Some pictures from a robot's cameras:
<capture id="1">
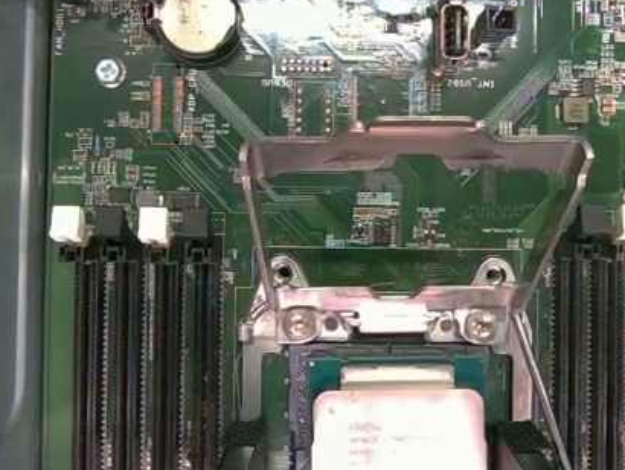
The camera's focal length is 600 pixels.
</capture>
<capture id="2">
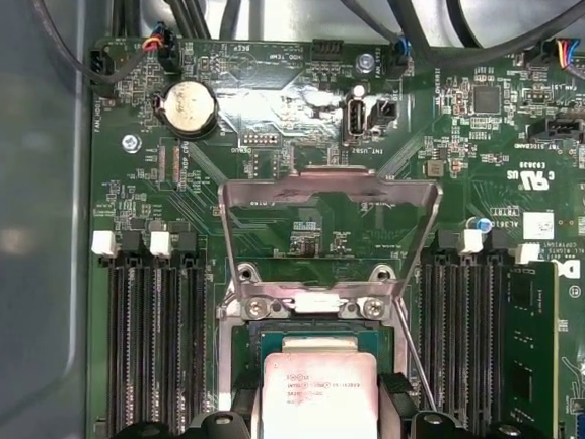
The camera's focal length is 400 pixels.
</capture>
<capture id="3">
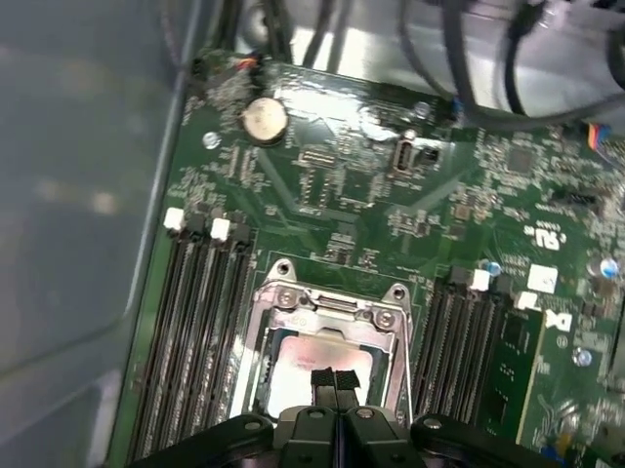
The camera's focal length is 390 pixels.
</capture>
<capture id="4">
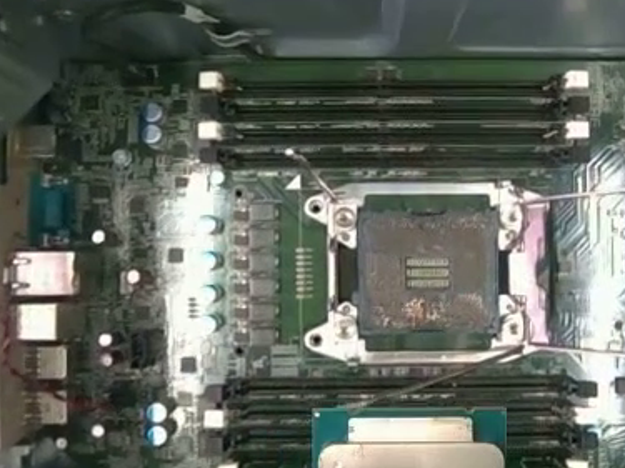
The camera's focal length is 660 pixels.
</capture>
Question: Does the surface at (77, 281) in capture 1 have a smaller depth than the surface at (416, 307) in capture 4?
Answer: yes

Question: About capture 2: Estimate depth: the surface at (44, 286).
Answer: 135 millimetres

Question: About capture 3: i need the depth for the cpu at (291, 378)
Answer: 176 millimetres

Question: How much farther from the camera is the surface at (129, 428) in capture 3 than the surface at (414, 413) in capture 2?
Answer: 74 millimetres

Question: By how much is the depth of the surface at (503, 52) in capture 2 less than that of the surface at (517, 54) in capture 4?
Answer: 112 millimetres

